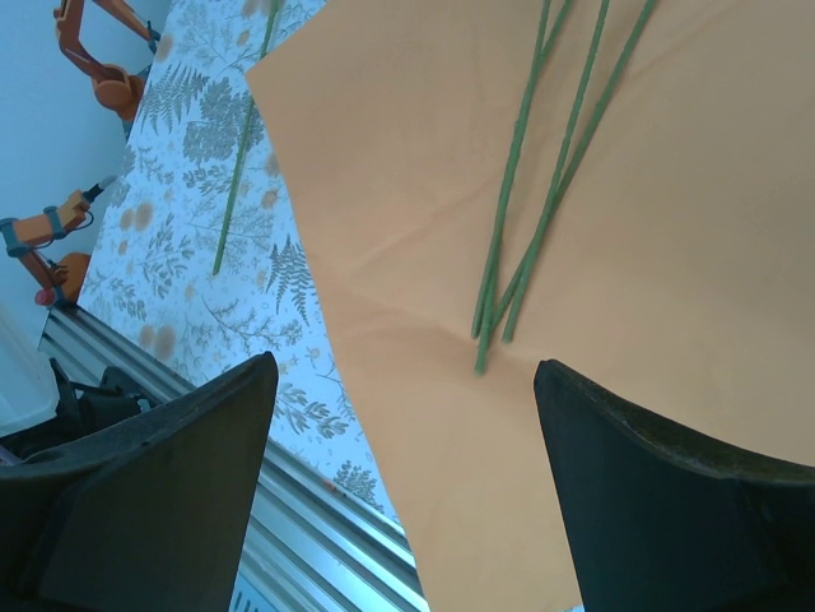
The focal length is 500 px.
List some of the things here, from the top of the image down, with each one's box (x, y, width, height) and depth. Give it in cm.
brown paper sheet: [250, 0, 565, 612]; 29.6 cm
floral tablecloth: [79, 0, 317, 519]; 60.3 cm
green flower stem: [471, 0, 102, 372]; 35.5 cm

